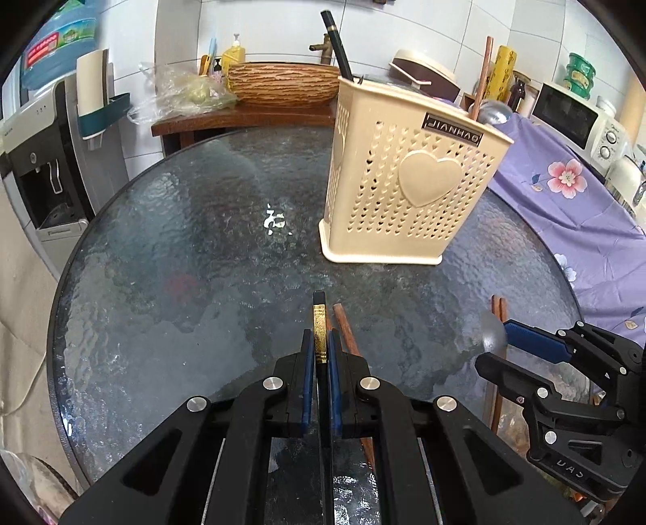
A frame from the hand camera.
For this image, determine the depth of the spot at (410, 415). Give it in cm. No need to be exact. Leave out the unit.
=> 6
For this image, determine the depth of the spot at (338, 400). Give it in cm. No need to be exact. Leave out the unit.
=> 7
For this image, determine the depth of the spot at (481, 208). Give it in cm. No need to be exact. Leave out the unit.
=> 37
